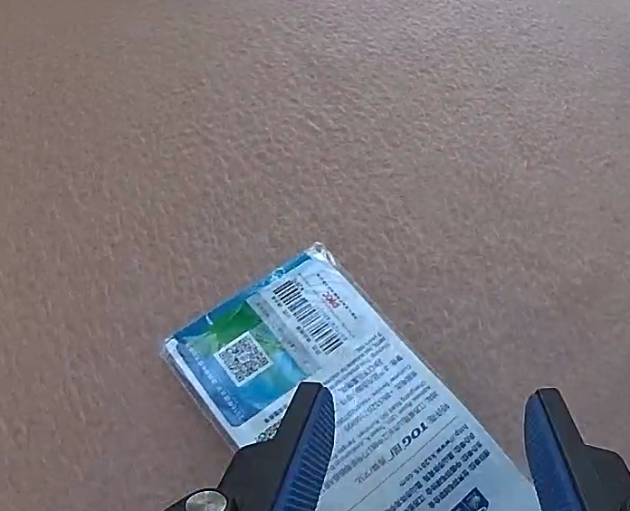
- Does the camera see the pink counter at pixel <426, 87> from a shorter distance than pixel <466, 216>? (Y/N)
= N
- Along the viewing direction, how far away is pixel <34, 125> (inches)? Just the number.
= 7.4
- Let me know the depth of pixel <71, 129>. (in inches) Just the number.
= 7.4
